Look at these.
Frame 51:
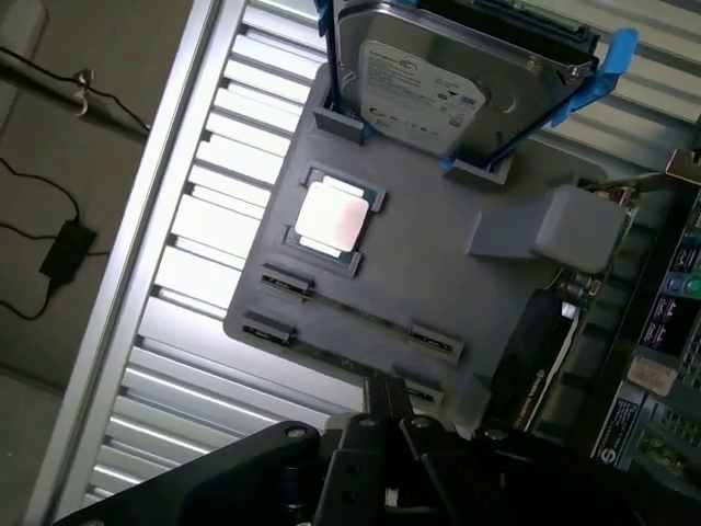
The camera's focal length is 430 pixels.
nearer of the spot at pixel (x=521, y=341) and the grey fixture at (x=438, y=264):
the spot at pixel (x=521, y=341)
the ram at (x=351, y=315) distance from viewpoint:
306 mm
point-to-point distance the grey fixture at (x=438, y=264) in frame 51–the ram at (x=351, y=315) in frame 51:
71 mm
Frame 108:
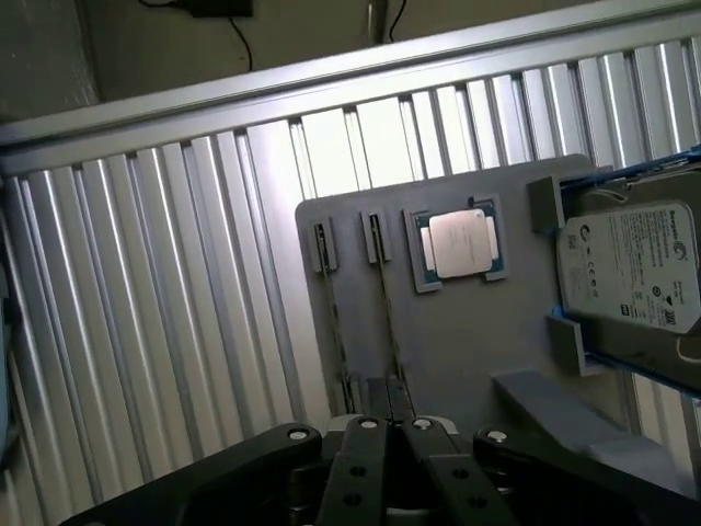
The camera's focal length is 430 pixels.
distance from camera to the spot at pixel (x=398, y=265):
300 mm
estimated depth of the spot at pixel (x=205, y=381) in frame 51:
319 mm
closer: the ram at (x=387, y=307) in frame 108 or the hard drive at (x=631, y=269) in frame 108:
the hard drive
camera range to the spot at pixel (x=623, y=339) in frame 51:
294 mm
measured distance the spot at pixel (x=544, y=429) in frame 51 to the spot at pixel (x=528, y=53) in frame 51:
266 mm
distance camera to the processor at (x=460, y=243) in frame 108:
286 mm
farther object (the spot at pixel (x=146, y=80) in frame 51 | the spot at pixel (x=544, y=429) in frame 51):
the spot at pixel (x=146, y=80) in frame 51
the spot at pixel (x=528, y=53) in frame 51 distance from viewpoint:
153 mm
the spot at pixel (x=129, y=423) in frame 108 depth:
314 mm
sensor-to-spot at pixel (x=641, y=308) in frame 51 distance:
292 mm
